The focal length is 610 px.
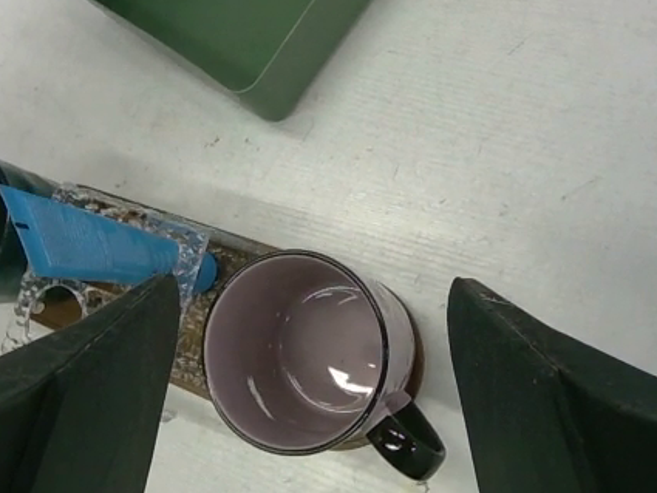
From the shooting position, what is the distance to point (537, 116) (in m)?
0.368

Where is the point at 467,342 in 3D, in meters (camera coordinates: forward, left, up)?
(0.132, -0.030, -0.020)

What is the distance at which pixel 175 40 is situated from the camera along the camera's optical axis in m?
0.455

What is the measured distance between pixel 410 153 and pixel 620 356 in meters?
0.169

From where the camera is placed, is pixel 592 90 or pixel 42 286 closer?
pixel 42 286

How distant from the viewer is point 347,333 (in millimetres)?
348

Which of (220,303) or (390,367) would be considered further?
(220,303)

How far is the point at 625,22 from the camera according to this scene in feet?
1.184

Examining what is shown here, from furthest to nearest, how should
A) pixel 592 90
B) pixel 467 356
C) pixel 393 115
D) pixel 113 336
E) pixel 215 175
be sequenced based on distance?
1. pixel 215 175
2. pixel 393 115
3. pixel 592 90
4. pixel 467 356
5. pixel 113 336

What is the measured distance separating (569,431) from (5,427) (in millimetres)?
68

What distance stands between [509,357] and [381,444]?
0.175 metres

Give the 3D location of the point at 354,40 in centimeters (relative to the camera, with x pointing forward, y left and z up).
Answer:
(41.2, -1.8, 14.2)

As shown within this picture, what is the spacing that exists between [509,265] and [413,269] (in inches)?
2.23

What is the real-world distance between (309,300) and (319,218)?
7.3cm

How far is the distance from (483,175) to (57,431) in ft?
1.065

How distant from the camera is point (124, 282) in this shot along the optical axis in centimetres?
29.3

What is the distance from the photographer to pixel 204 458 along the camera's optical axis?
0.396m

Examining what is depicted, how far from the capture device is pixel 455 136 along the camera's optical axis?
1.250 feet

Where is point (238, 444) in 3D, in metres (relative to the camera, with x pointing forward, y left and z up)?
(0.391, 0.057, -0.125)

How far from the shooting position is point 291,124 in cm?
41.6

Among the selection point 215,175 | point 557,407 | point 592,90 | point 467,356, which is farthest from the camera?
point 215,175

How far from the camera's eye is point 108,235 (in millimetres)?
285

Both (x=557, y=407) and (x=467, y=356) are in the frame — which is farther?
(x=467, y=356)
